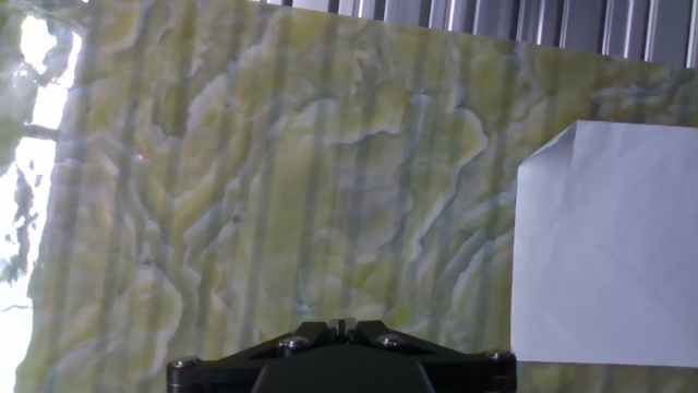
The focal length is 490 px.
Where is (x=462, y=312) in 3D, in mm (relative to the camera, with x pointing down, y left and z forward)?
(102, -94, 418)

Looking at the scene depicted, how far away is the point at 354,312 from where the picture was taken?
41.4cm

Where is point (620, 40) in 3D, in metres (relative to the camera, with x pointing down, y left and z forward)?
(-0.130, -0.231, 0.427)

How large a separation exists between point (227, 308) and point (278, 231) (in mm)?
76

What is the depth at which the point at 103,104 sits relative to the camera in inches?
15.94

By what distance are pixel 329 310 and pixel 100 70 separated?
10.74 inches

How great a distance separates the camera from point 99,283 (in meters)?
0.404

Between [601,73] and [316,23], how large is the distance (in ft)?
0.812

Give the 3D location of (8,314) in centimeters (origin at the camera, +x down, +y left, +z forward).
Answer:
(10.0, 27.9, 40.0)

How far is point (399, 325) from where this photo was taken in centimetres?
41.6

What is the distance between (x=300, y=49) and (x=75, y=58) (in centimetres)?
18.3

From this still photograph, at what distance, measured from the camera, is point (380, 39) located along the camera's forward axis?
0.417 metres

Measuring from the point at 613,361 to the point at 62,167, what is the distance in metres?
0.488

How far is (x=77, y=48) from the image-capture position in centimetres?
40.4

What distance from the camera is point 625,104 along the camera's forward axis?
1.398 ft

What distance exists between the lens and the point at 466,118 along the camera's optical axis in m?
0.420

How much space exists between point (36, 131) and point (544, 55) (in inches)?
16.82

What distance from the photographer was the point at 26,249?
0.401 meters
